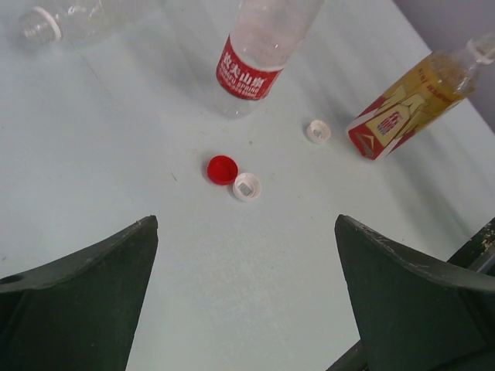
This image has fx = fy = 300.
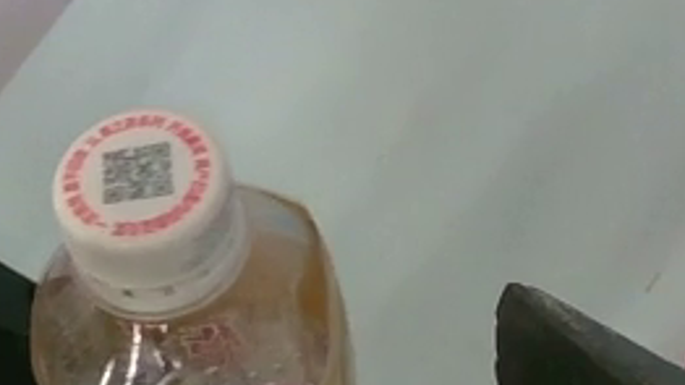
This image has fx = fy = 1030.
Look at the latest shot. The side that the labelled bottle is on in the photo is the left.
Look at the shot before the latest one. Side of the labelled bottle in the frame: right.
